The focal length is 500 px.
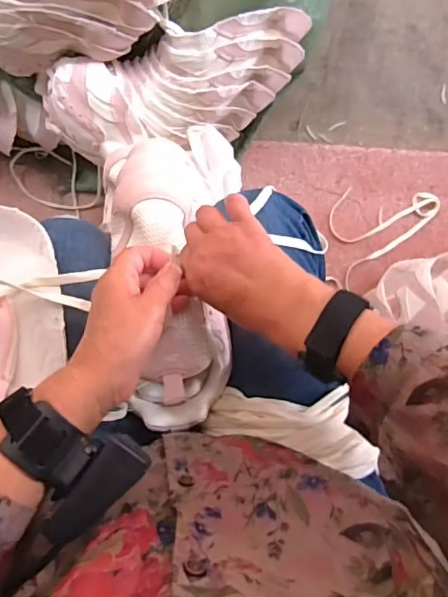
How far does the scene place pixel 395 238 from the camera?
0.901 meters

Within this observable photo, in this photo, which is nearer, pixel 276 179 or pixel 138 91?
pixel 138 91

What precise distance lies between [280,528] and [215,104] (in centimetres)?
56.3

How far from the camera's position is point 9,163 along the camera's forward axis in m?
0.894

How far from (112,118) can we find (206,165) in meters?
0.156

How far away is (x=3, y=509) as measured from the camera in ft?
0.972

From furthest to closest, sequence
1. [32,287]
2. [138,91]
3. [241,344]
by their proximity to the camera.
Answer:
[138,91] → [241,344] → [32,287]

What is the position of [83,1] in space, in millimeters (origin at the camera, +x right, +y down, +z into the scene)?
(-179, -381, 601)

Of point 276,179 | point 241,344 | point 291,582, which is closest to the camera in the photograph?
point 291,582

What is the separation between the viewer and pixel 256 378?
0.458m

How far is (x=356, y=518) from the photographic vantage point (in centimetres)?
31.6

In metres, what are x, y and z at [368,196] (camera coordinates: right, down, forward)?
(0.266, -0.194, 0.898)

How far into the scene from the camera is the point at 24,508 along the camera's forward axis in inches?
12.13

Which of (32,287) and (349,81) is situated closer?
(32,287)

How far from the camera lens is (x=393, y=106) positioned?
2.979ft

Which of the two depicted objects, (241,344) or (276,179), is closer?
(241,344)

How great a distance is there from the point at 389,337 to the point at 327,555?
133 millimetres

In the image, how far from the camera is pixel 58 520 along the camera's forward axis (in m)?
0.321

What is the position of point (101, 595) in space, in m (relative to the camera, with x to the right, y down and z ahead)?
(-0.062, 0.148, 0.269)

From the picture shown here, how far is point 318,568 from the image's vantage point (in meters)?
0.301

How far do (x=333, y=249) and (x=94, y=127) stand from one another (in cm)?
46.4

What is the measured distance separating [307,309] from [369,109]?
71.2 cm

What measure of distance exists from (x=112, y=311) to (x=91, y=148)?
1.491ft
